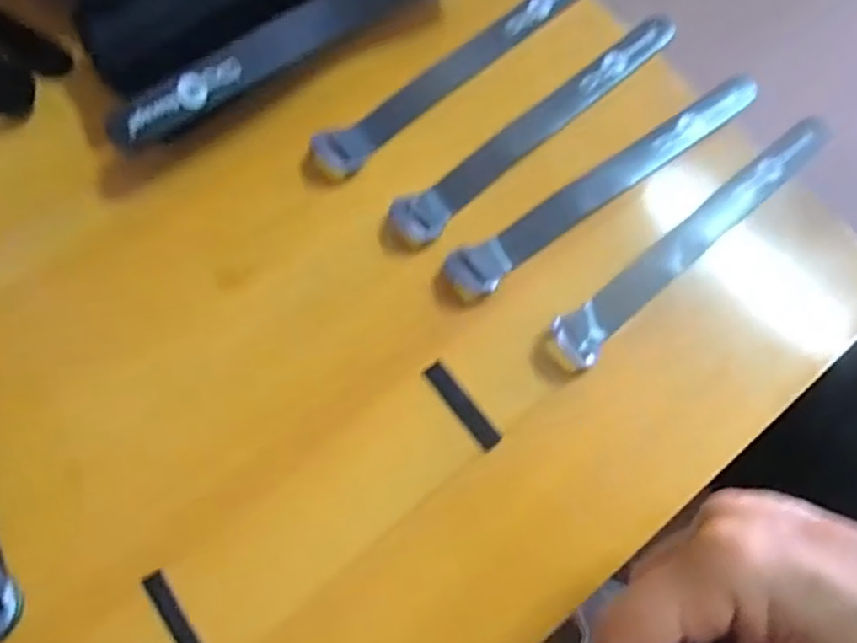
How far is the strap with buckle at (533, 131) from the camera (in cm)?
34.5
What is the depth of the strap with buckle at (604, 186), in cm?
33.3
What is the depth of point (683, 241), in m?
0.317
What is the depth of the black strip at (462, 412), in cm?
30.0
